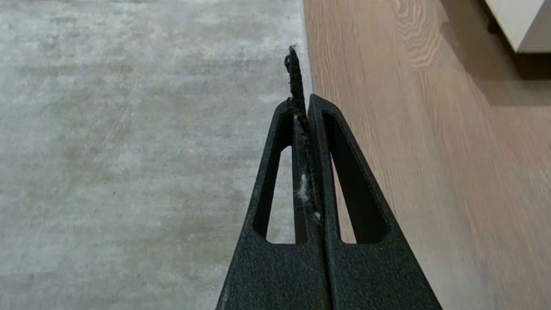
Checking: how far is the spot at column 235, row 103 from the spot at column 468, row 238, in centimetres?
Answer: 57.2
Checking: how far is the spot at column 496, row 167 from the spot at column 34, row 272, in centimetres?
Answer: 93.1
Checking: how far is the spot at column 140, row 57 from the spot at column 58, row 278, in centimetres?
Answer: 58.1
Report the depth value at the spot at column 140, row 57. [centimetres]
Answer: 111.4
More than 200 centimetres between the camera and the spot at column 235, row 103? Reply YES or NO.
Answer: NO
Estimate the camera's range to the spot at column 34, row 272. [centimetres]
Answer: 78.1
